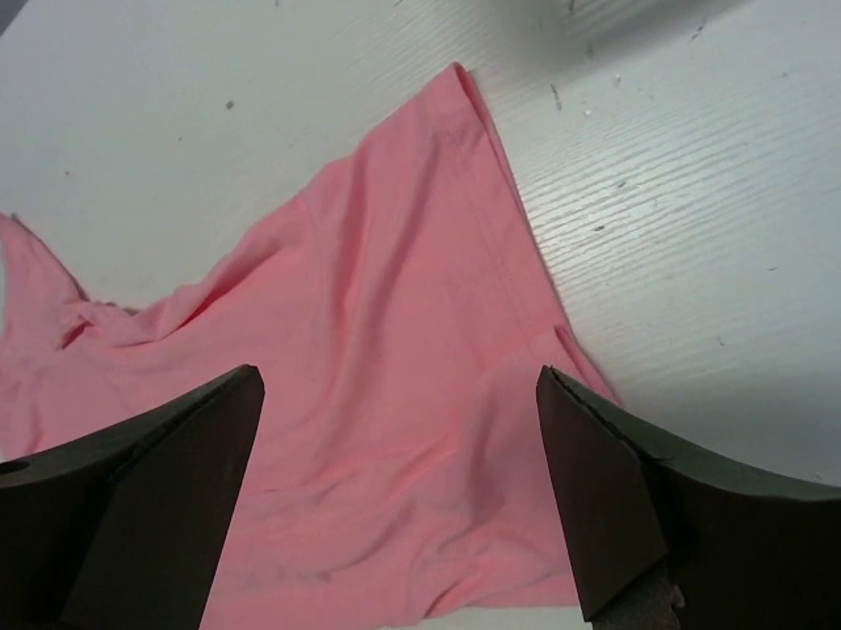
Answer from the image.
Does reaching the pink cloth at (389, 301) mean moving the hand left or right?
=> Left.
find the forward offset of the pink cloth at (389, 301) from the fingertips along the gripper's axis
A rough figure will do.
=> 5 in.
